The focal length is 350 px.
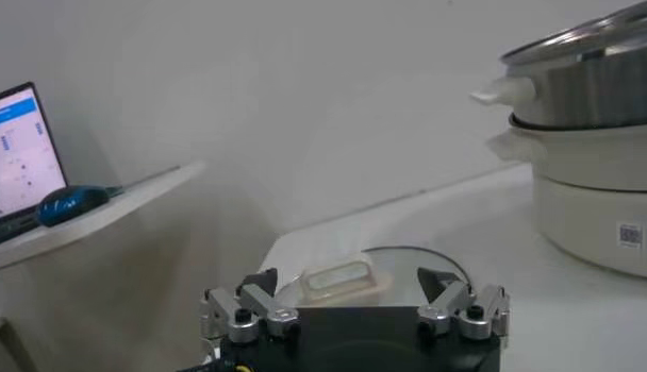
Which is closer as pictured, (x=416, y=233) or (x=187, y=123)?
(x=416, y=233)

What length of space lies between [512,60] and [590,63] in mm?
85

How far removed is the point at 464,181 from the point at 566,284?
1.233ft

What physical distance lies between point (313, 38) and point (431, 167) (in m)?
0.336

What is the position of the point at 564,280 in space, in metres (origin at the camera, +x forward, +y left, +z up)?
(0.336, -0.238, -0.093)

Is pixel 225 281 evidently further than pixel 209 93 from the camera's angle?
Yes

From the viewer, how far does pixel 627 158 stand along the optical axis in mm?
266

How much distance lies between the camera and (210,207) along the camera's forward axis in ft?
2.567

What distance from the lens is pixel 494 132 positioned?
0.660 meters

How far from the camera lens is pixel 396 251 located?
0.510 metres

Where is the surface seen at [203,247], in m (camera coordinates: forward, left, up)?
(0.813, 0.278, -0.142)

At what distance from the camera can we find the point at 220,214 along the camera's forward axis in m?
0.783

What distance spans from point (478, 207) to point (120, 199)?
533mm

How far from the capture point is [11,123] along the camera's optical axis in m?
0.724

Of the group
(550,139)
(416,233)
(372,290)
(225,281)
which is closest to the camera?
(550,139)

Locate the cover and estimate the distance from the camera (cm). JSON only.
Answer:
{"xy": [350, 281], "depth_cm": 39.1}

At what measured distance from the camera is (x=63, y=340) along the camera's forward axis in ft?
3.135

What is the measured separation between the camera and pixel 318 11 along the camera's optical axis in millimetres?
646
